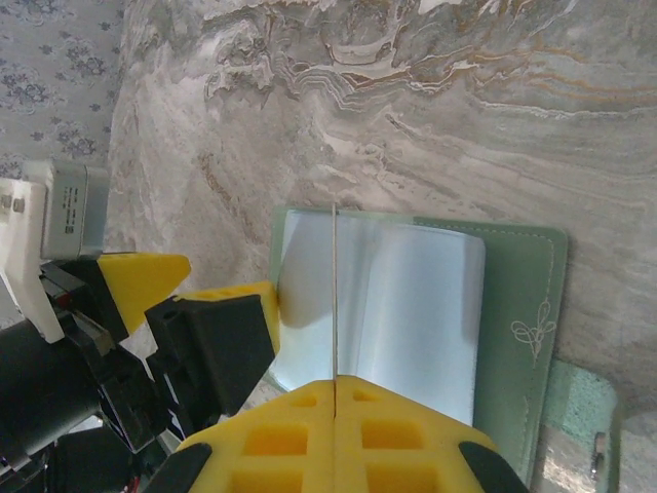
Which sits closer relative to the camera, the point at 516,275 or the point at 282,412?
the point at 282,412

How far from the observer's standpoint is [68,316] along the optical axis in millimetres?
178

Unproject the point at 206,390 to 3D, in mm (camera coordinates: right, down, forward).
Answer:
(-56, 66, 182)

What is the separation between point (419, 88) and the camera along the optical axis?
172 millimetres

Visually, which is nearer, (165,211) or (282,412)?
(282,412)

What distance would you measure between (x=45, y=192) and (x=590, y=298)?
201 mm

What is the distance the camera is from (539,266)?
0.130 meters

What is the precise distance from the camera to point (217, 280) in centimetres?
29.6

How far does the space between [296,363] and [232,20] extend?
0.844ft

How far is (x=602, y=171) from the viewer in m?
0.120

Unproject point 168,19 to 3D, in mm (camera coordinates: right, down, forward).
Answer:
(-165, -233, 406)

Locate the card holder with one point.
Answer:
[518,308]

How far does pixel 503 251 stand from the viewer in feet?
0.457

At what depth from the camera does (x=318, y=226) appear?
0.202 m

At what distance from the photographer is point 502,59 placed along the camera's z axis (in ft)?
0.475

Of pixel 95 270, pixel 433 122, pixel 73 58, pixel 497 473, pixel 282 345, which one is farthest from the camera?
pixel 73 58

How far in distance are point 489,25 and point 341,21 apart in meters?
0.090

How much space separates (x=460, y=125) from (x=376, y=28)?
0.074 m
